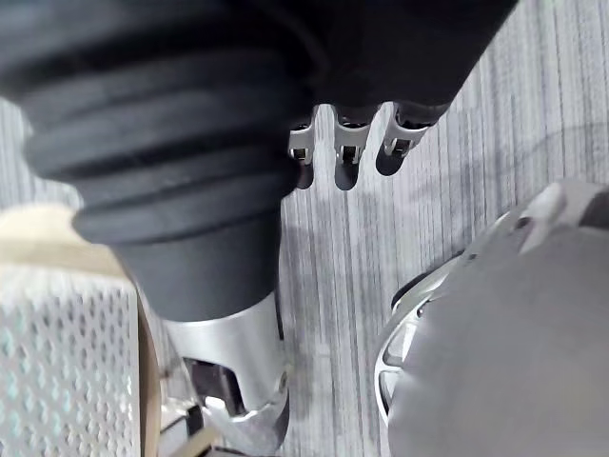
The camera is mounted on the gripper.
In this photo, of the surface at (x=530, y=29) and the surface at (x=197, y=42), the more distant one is the surface at (x=530, y=29).
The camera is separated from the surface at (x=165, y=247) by 5.1 cm.
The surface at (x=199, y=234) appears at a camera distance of 5.1 cm.
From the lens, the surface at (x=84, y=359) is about 23.2 cm away.
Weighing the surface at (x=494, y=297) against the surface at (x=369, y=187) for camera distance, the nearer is the surface at (x=494, y=297).
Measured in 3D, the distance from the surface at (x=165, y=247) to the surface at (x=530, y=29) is 71.1 cm.
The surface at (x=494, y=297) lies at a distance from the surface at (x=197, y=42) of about 20.1 cm.
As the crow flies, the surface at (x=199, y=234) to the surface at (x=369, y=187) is 58.9 cm.
